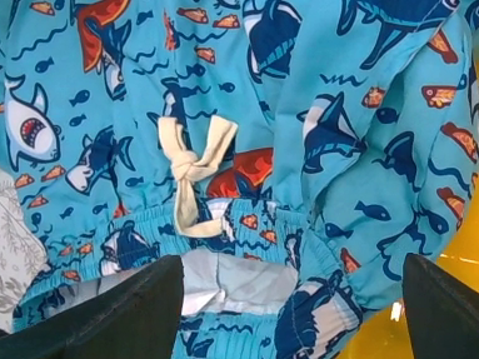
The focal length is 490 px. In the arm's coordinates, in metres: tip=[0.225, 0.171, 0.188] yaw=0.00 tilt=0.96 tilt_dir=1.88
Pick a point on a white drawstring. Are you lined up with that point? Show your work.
White drawstring: at (189, 169)
Spot straight below the gripper: (364, 250)
Gap right in the image: about -0.138 m
Gap up in the image: about 0.046 m
Image right, in the arm's axes = (cos(yaw), sin(yaw)) = (cos(0.00), sin(0.00)) = (1.000, 0.000)
Image up, in the arm's axes = (-sin(yaw), cos(yaw)) = (0.000, 1.000)
Move = gap right * image right + gap up * image up = -0.138 * (1.000, 0.000) + 0.046 * (0.000, 1.000) = (-0.138, 0.046) m
Target = tip + move = (0.225, 0.171) + (-0.138, 0.046) = (0.087, 0.217) m
Length of the move = sqrt((-0.138)^2 + 0.046^2) = 0.145 m
Lined up (within 0.02 m)? 0.145 >= 0.02, so no
